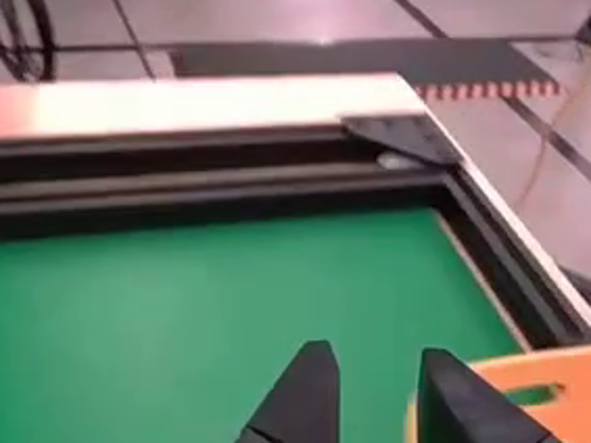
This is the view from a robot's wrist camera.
The range from the camera to pixel (x=316, y=47) is 270.5 cm.
Pixel (x=262, y=92) is at a depth of 49.0 cm.
In camera coordinates, pixel (x=495, y=214) has a depth of 37.0 cm.
Measured from the camera, pixel (x=51, y=111) is 44.4 cm away.
The distance between the lens and pixel (x=491, y=103) is 245.6 cm.
Pixel (x=178, y=270) is at a depth of 33.2 cm.
